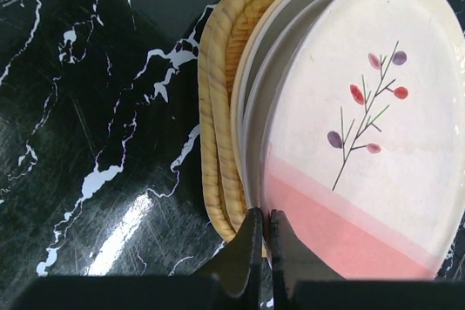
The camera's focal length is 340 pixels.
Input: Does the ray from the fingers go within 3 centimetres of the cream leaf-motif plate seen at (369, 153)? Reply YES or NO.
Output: NO
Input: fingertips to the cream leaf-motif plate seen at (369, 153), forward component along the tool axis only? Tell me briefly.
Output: 4.3 centimetres in the pointing direction.
